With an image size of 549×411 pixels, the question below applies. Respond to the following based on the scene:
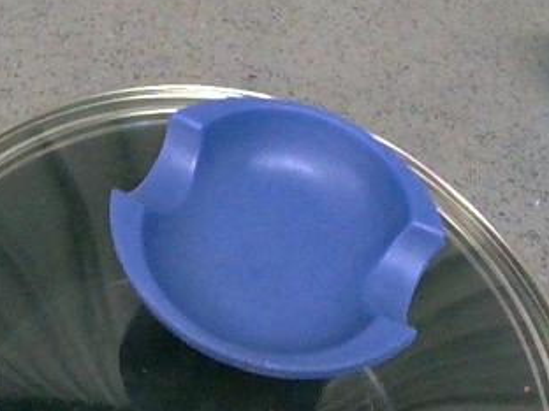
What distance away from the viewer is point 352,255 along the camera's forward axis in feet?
0.451

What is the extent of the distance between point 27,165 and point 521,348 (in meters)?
0.140

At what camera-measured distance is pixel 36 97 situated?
31.3 centimetres

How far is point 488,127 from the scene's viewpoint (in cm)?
37.7

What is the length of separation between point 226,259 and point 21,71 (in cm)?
23.1

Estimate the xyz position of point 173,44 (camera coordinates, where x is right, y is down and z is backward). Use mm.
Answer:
(-53, -83, -361)

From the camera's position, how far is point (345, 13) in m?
0.416

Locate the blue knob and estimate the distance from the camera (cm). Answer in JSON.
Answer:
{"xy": [277, 236], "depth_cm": 13.8}

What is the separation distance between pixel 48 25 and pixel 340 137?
252 mm

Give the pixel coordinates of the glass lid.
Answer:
[477,378]

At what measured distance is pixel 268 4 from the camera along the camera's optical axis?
1.329 ft

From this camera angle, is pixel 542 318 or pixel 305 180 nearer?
pixel 305 180

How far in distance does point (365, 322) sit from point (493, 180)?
9.64 inches

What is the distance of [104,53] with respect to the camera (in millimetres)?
344

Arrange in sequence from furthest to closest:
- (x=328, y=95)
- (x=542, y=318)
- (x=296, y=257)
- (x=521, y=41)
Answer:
(x=521, y=41)
(x=328, y=95)
(x=542, y=318)
(x=296, y=257)

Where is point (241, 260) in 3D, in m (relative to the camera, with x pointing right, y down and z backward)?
(-0.006, 0.011, -0.133)

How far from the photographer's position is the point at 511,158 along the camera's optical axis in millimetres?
365

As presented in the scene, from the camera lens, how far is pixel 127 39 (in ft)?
1.165

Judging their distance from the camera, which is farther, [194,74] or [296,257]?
[194,74]
